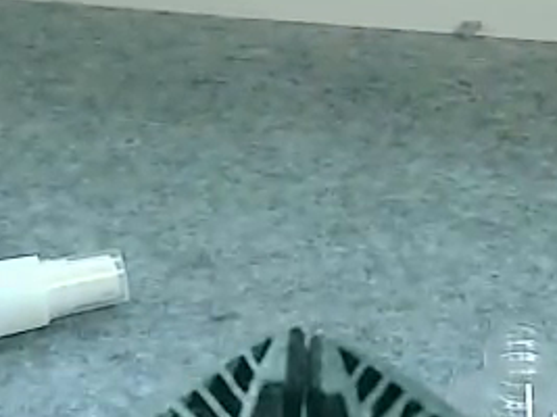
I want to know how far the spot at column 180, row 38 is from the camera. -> 44.9 cm
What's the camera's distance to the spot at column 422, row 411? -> 11.0 cm
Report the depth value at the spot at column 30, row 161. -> 37.0 cm
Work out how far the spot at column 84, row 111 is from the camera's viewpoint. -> 39.8 cm
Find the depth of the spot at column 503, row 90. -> 40.6 cm
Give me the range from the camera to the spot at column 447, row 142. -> 37.4 cm
